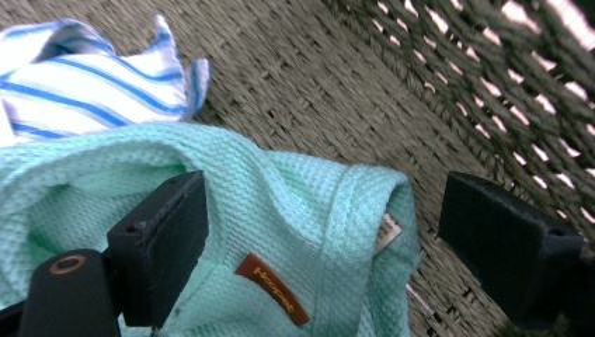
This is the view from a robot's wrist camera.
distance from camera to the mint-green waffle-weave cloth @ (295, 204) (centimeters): 8.2
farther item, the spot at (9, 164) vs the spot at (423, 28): spot at (423, 28)
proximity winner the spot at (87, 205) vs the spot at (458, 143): spot at (87, 205)
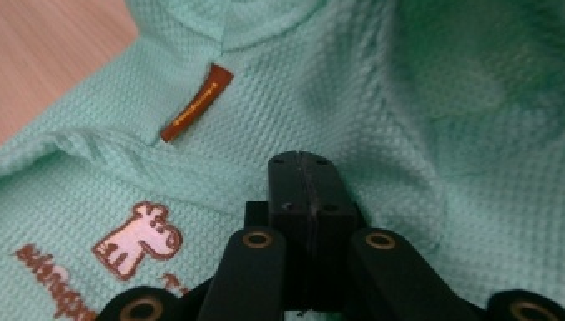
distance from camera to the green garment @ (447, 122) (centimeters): 9.6
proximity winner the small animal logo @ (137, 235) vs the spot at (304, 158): spot at (304, 158)
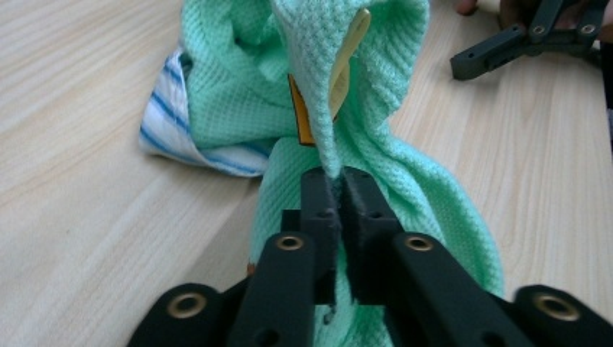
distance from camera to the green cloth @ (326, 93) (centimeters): 8.4
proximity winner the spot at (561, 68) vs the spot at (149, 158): spot at (149, 158)
